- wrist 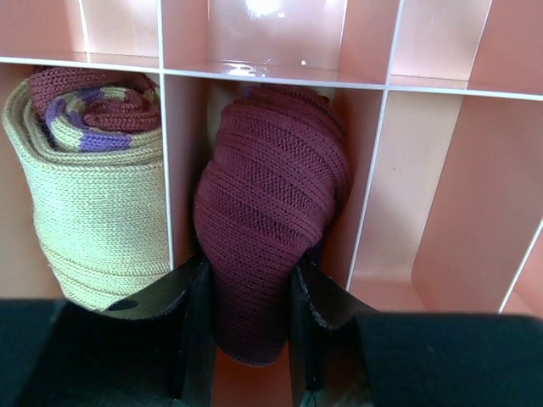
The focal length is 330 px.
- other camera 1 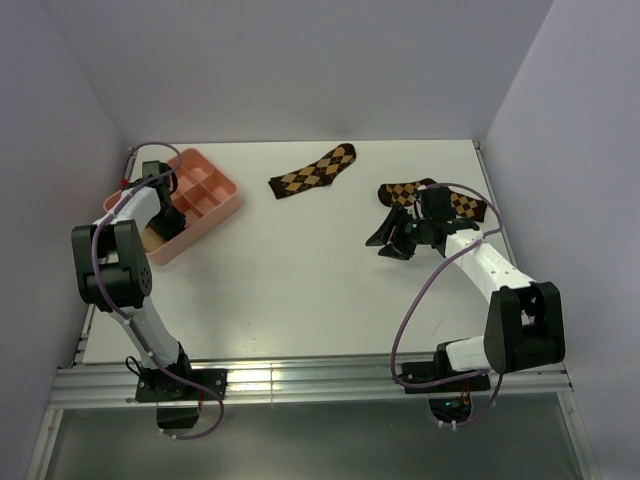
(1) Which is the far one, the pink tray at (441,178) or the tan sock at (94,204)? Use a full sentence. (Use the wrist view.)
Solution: When the pink tray at (441,178) and the tan sock at (94,204) are compared by camera distance, the farther is the pink tray.
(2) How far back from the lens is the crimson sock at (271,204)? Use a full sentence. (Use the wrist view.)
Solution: By my estimate, the crimson sock at (271,204) is 10.4 cm from the camera.
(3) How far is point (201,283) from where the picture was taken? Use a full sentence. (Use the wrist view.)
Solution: In camera coordinates, point (201,283) has a depth of 9.9 cm.
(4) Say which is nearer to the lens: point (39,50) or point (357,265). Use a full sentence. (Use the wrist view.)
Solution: Between point (39,50) and point (357,265), the one that comes first in depth is point (39,50).
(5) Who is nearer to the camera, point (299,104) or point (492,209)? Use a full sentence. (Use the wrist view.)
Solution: Measured from the camera, the closer of point (299,104) and point (492,209) is point (299,104).
